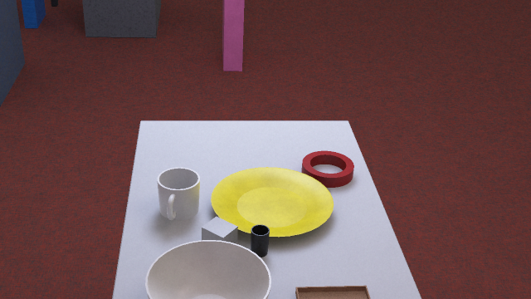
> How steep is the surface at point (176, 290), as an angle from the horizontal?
38 deg
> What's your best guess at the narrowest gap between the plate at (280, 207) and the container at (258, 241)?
5 millimeters
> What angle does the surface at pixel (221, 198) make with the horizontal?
20 deg
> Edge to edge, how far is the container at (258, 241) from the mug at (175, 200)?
141 millimeters
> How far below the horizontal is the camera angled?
30 deg
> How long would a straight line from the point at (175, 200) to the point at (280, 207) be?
207 millimeters
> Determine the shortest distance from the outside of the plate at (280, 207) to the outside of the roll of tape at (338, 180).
7 millimeters
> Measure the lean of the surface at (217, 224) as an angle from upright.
90 deg
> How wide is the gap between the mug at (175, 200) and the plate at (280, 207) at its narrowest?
22 millimeters
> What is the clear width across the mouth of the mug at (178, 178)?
72 millimeters
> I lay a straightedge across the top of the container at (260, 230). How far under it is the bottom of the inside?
46 millimeters
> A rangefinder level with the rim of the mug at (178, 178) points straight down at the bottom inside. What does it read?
67 millimeters
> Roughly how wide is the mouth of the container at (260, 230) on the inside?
29 millimeters
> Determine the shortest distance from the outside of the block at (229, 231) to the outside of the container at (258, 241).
32 millimeters
